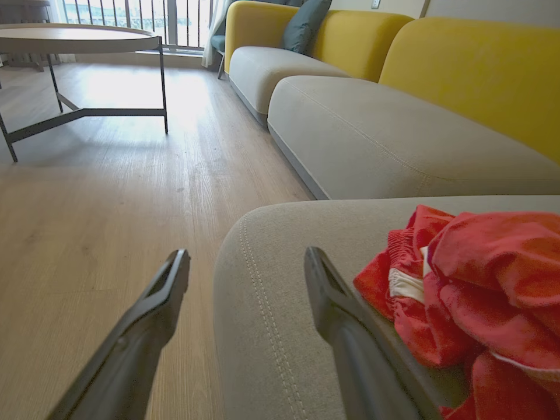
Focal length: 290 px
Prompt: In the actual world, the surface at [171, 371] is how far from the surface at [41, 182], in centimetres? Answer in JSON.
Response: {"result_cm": 90.5}

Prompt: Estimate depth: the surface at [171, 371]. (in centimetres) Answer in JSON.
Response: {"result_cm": 52.6}

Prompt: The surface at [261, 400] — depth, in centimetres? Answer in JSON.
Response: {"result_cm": 23.9}

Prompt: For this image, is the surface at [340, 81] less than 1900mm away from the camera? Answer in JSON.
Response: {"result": true}

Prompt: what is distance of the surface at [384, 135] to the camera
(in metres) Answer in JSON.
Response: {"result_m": 0.732}

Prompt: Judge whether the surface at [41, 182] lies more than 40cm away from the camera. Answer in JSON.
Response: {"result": true}

